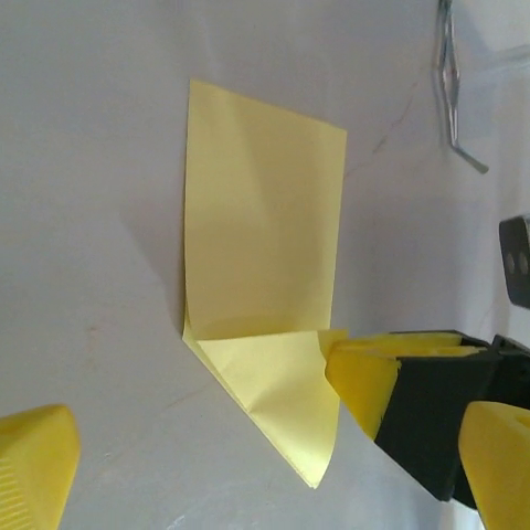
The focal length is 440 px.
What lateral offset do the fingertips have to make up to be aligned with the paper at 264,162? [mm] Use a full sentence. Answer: To line the gripper up with the paper at 264,162, it needs to move 1 millimetre to the left.
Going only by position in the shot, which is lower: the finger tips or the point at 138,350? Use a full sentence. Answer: The finger tips are lower in the shot.
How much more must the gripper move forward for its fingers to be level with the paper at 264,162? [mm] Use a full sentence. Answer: Moving straight along its axis, the tool tip reaches the level of the paper at 264,162 after 125 millimetres.
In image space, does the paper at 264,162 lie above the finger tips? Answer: Yes.
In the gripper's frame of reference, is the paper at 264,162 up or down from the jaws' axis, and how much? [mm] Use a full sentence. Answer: In the end effector frame, the vertical misalignment between the approach axis and the paper at 264,162 is 29 millimetres up.
